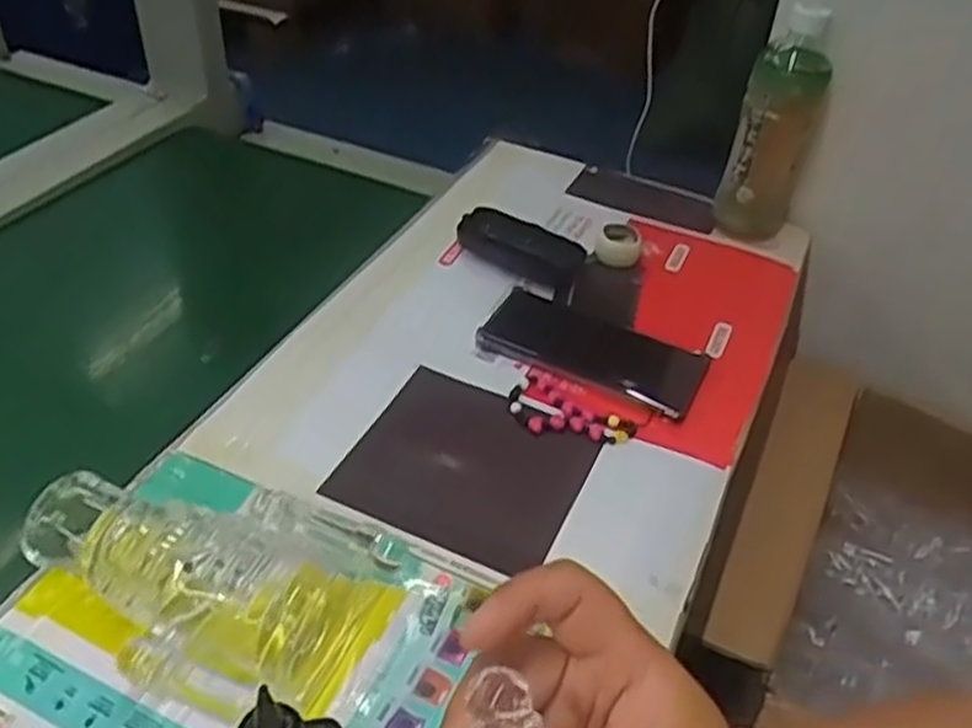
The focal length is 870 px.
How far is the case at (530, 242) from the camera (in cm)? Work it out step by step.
Edge pixels: (460, 220), (577, 272)
Real size ≈ 10.9 cm
Apparent size = √((577 − 460)² + (272 − 220)²) = 128 px
Depth = focal length × real size ÷ apparent size = 870 × 10.9 ÷ 128 = 74.1 cm
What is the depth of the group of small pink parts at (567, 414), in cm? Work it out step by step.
Edge pixels: (518, 383), (621, 443)
Real size ≈ 8.3 cm
Apparent size = √((621 − 518)² + (443 − 383)²) = 119 px
Depth = focal length × real size ÷ apparent size = 870 × 8.3 ÷ 119 = 60.7 cm
